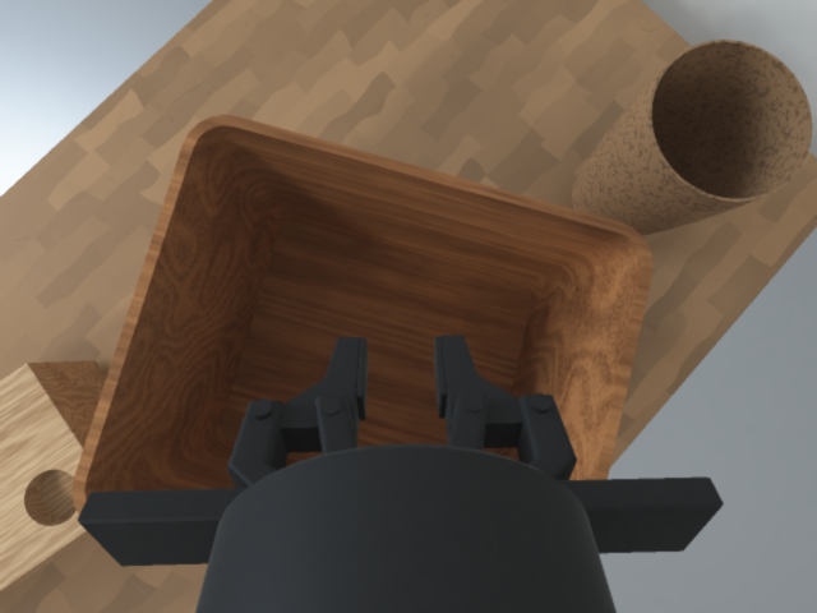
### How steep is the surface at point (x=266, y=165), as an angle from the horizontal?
90 deg

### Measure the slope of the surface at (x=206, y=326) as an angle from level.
90 deg

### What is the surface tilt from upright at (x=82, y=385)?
0 deg

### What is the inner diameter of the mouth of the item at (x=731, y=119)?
3.6 inches

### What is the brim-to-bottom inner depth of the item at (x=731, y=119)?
5.6 inches

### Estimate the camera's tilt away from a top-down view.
6 deg

